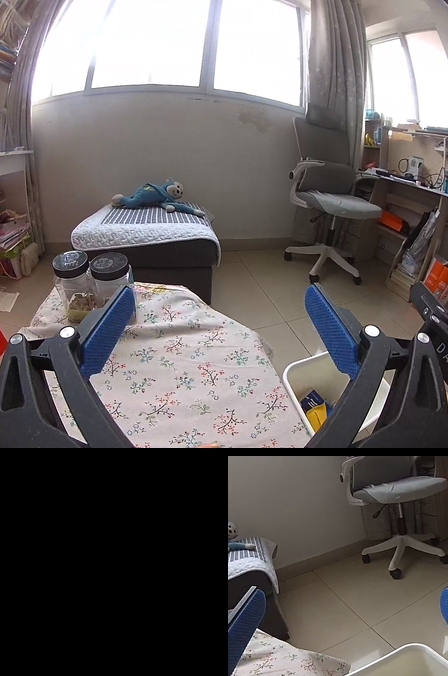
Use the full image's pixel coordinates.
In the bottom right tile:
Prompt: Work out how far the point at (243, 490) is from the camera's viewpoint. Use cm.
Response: I'd say 117.8 cm.

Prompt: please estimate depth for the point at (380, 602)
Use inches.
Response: Its depth is about 40.4 in.

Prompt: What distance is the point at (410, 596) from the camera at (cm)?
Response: That's 100.1 cm.

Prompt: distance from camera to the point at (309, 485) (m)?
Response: The point at (309, 485) sits about 1.338 m away.

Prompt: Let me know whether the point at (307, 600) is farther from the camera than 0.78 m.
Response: yes

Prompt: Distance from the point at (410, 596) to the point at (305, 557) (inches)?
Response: About 30.6 in.

